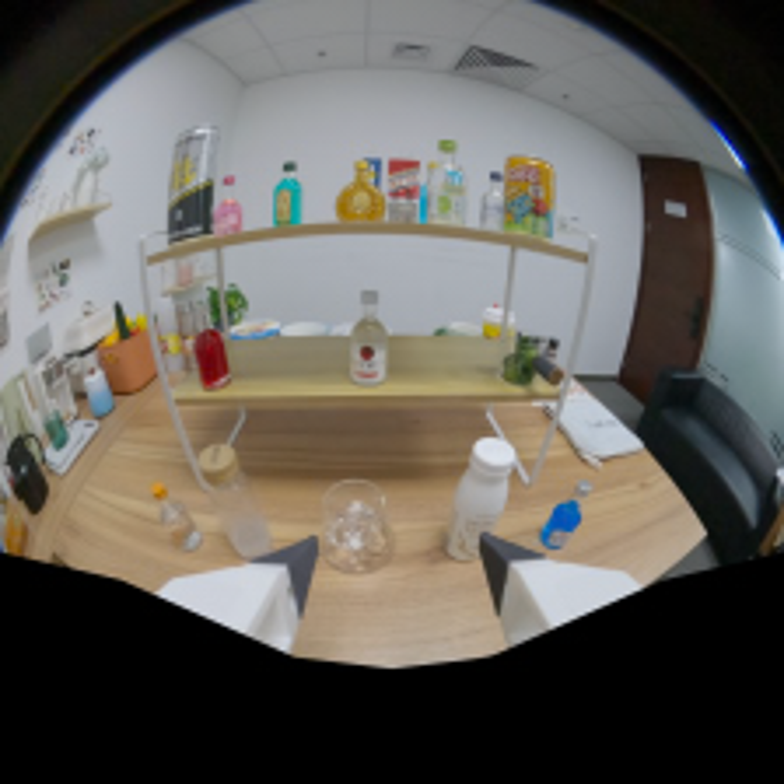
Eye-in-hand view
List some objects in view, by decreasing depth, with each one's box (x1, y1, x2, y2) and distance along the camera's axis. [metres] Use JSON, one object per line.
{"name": "two-tier wooden shelf", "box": [140, 220, 598, 486], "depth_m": 0.364}
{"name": "golden glass bottle", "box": [336, 161, 385, 220], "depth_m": 0.331}
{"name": "teal bottle", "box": [273, 161, 301, 228], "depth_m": 0.308}
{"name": "clear liquor bottle", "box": [350, 290, 388, 385], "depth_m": 0.304}
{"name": "red bottle", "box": [192, 304, 231, 392], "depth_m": 0.289}
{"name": "small blue bottle", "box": [539, 483, 592, 550], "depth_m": 0.287}
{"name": "clear glass cup", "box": [322, 480, 392, 574], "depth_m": 0.274}
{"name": "white plastic bottle", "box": [200, 444, 273, 560], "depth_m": 0.255}
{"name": "small bottle with orange cap", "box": [150, 483, 203, 553], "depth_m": 0.254}
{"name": "white plastic bottle", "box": [444, 438, 514, 560], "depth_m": 0.253}
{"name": "clear liquor bottle", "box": [427, 140, 469, 224], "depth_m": 0.231}
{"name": "yellow drink can", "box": [504, 154, 556, 238], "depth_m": 0.220}

